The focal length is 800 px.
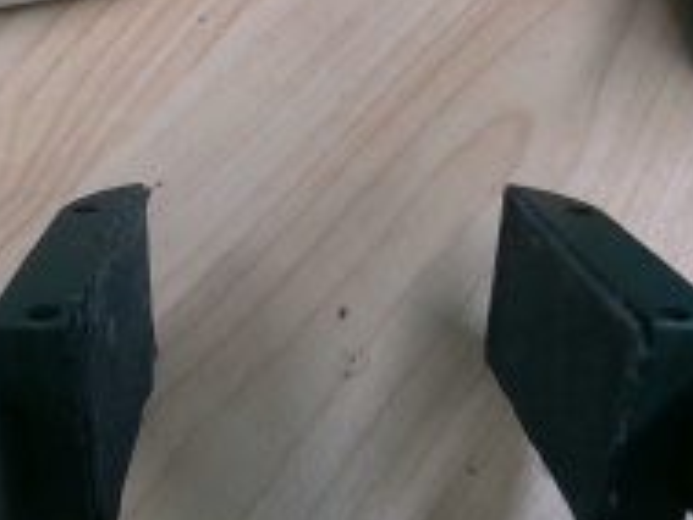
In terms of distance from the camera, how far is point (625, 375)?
0.220 ft

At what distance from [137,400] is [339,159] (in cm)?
5.0

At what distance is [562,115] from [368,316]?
1.90 inches

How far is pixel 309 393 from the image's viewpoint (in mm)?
105

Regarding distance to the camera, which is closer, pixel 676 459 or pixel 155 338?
pixel 676 459

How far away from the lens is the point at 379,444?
102 mm

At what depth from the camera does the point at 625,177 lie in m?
0.126

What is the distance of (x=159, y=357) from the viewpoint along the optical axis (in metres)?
0.105

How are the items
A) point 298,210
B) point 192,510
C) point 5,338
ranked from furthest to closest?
point 298,210 > point 192,510 > point 5,338

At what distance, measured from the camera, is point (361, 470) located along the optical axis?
0.101 metres

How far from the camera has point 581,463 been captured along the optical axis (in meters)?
0.075

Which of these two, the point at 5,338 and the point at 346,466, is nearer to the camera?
the point at 5,338

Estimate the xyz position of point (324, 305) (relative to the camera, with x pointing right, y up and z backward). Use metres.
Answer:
(-0.003, -0.006, -0.111)

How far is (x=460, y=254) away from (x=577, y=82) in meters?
0.039

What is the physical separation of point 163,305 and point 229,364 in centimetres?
1.3

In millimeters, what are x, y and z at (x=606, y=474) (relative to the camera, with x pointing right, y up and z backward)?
(22, -18, -70)

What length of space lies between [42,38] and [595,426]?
0.347 feet

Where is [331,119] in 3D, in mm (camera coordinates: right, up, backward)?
(-3, 22, -126)

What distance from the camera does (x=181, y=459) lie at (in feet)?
0.324

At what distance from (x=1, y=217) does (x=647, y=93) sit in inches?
4.07

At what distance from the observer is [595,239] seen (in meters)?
0.081

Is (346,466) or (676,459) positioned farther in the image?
(346,466)

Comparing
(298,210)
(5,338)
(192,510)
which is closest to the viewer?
(5,338)
